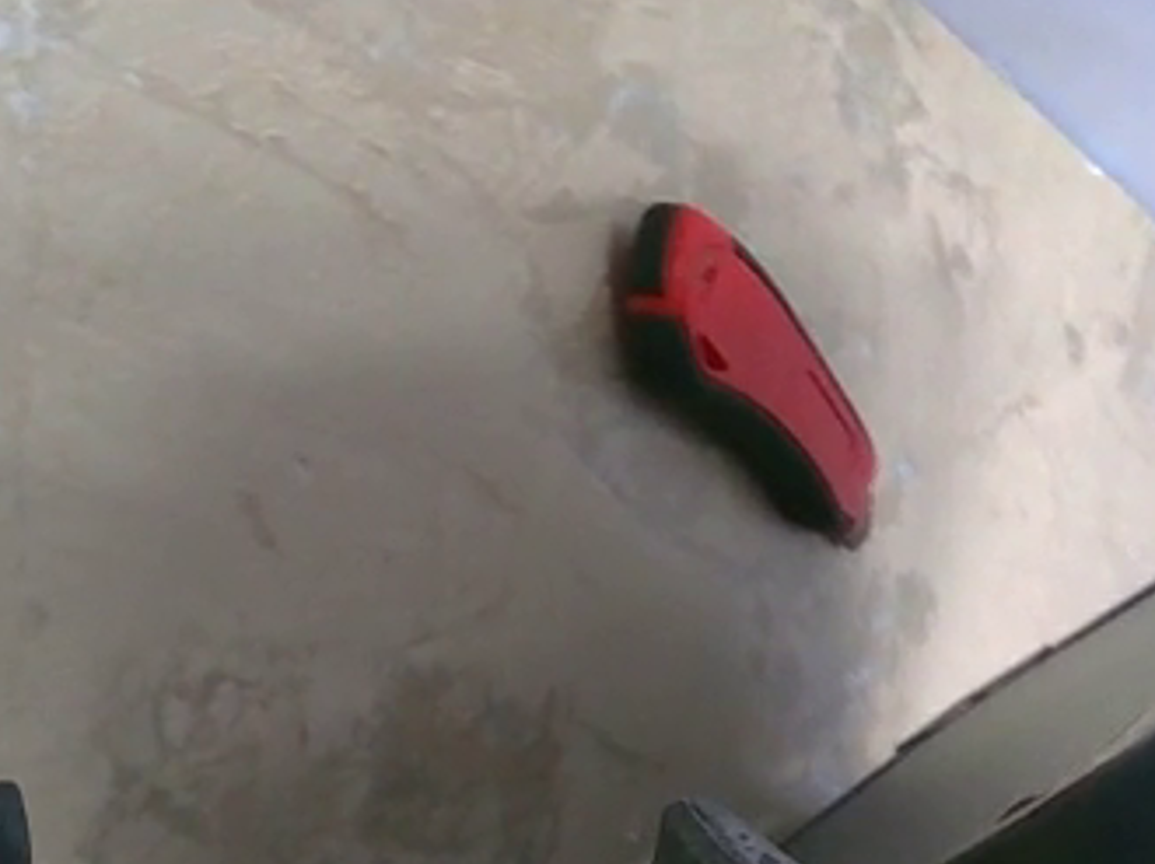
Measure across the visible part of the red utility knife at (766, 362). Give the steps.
Real size ≈ 3.6 cm
Endpoints: (706, 428), (801, 325)
Size in pixels = √((801 - 706)² + (428 - 325)²) = 140 px
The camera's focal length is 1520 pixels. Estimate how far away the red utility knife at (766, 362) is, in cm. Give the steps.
Distance = focal length · real size / size in pixels = 1520 · 3.6 / 140 = 39.1 cm
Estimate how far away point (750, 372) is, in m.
0.37
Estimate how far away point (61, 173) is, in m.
0.24
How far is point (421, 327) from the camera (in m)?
0.31
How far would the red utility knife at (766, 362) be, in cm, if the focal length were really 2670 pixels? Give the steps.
Distance = focal length · real size / size in pixels = 2670 · 3.6 / 140 = 68.7 cm
